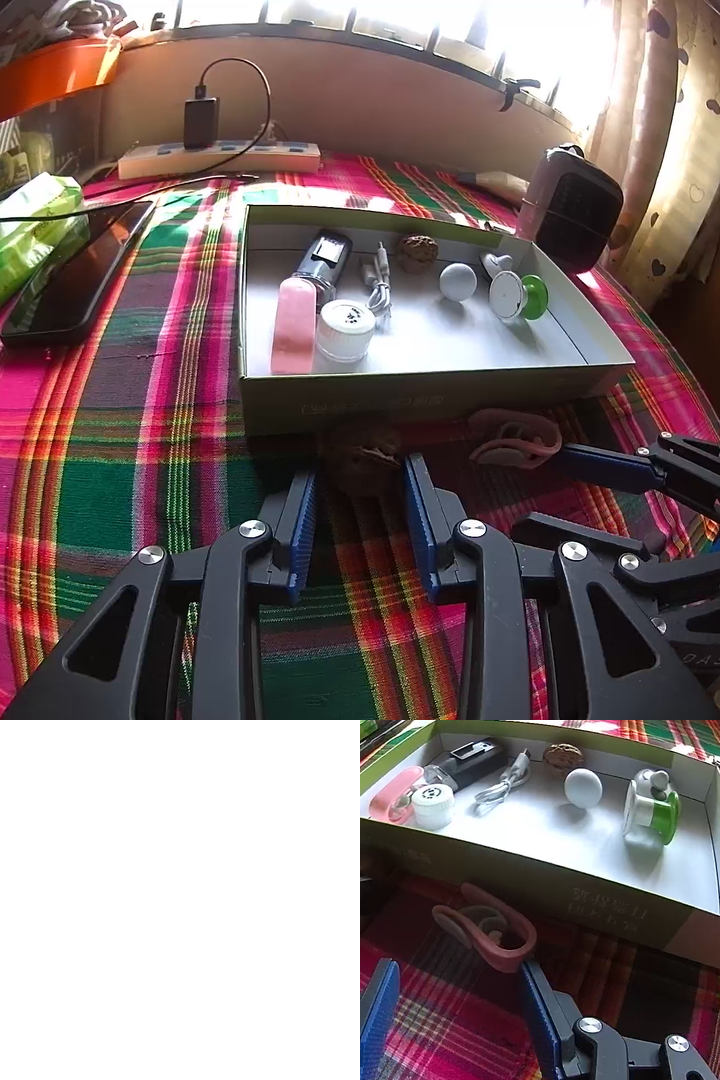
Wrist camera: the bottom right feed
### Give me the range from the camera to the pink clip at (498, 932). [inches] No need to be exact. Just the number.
5

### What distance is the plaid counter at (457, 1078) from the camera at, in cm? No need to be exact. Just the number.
10

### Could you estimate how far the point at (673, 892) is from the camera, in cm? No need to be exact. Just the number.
16

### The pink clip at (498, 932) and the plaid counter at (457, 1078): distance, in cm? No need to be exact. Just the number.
6

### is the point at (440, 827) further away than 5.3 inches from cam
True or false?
True

